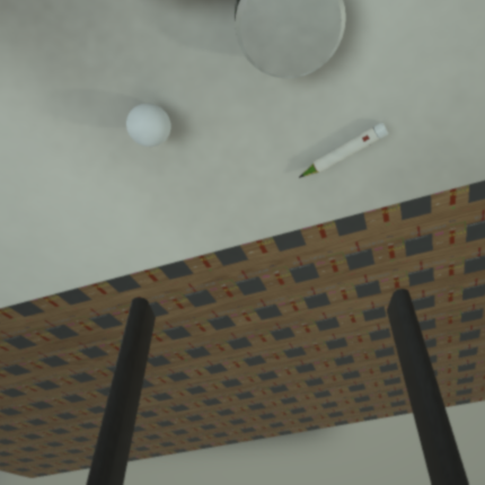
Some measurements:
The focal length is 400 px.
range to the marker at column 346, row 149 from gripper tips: 314 mm.
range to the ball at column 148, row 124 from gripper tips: 270 mm.
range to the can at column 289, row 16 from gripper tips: 243 mm.
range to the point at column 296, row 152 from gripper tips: 317 mm.
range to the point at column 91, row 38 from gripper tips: 306 mm.
